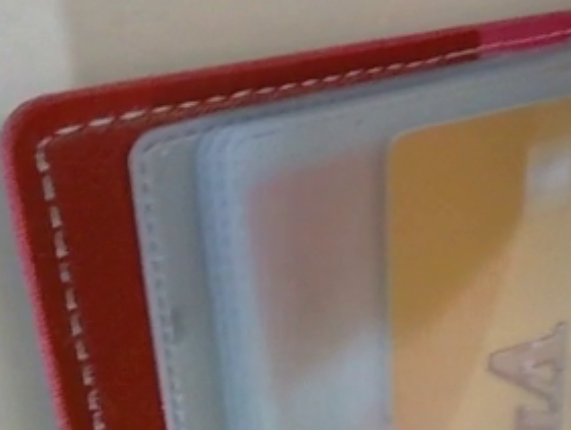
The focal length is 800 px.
I want to know how far the orange-tan credit card seen at <525, 252> is from the camera. No need to be exact.
Answer: 11 centimeters
the depth at pixel <331, 291>? No need to be exact.
Answer: 9 centimeters
I wonder if pixel <189, 157> is further away from the camera than pixel <484, 256>.
Answer: No
Determine whether pixel <126, 65> is located at a distance greater than 20 centimeters from the camera.
Answer: No
